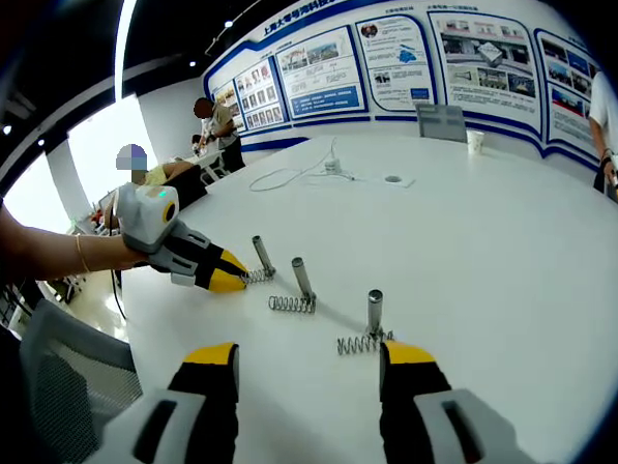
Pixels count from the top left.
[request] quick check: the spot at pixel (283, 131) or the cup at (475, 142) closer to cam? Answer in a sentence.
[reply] Of the spot at pixel (283, 131) and the cup at (475, 142), the shallower in depth is the cup at (475, 142).
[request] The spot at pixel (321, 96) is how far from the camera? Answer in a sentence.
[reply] The camera sees the spot at pixel (321, 96) at a depth of 2.32 meters.
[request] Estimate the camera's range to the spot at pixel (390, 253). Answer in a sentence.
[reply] From the look of it, the spot at pixel (390, 253) is 0.27 meters from the camera.
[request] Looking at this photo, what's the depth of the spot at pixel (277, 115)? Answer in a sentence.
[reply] Along the camera's viewing axis, the spot at pixel (277, 115) is 2.96 meters out.
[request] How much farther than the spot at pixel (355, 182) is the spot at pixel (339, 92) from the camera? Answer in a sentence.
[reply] The extra depth of the spot at pixel (339, 92) over the spot at pixel (355, 182) is 1.64 meters.
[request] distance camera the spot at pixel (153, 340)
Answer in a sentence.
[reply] The depth of the spot at pixel (153, 340) is 0.21 meters.
